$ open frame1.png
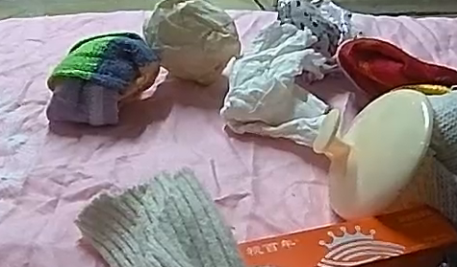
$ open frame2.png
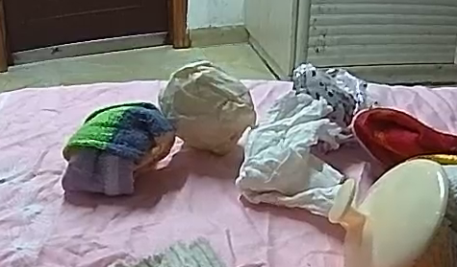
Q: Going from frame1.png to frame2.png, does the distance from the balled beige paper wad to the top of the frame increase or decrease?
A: Increase
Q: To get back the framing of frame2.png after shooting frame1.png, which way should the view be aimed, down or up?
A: Up
